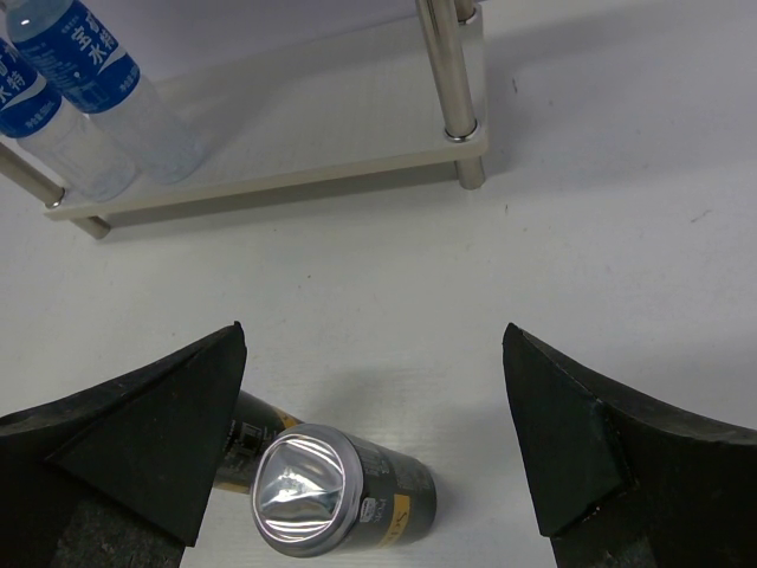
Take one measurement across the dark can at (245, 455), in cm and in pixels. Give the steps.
Actual size ≈ 5.4 cm
Endpoints: (228, 490), (271, 405)
Apparent size = sqrt((271 - 228)^2 + (490 - 405)^2) = 95 px
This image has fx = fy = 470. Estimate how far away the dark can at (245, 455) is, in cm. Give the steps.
Distance = focal length * actual size / apparent size = 470 * 5.4 / 95 = 26.7 cm
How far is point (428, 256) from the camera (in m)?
0.418
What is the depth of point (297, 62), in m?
0.514
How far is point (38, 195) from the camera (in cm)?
50.6
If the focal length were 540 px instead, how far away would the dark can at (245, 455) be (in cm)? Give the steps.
Distance = focal length * actual size / apparent size = 540 * 5.4 / 95 = 30.7 cm
